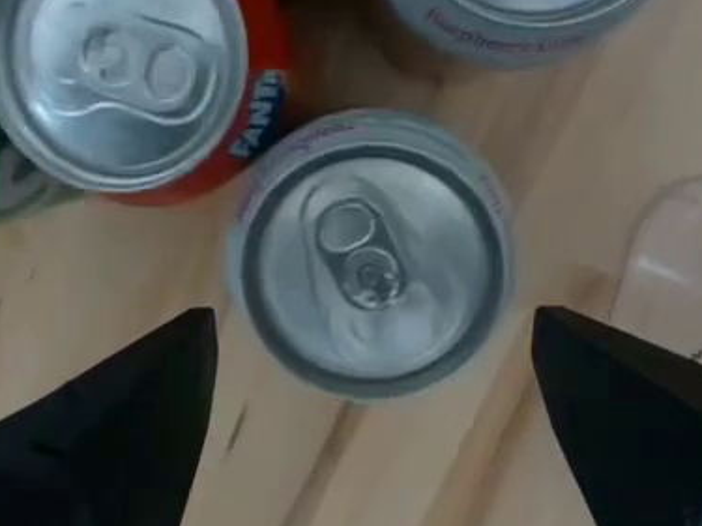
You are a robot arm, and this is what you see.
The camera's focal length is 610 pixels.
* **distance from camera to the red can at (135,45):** 11.7 centimeters
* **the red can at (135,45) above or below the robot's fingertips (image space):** above
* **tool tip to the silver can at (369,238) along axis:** 1.7 centimeters
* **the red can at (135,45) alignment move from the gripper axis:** 4.5 centimeters left and 4.9 centimeters up
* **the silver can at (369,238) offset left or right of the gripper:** 0.1 centimeters right
